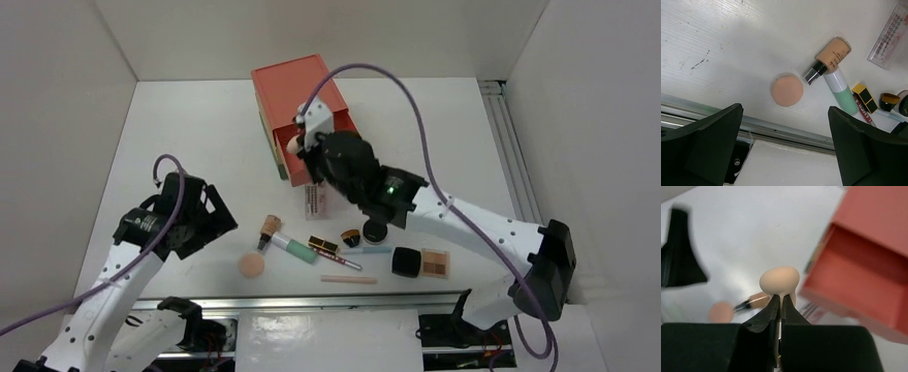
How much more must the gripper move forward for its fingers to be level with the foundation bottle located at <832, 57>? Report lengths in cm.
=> About 12.7 centimeters.
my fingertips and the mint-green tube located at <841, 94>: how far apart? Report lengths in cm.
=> About 18.6 centimeters.
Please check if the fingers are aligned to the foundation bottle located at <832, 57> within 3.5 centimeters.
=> No.
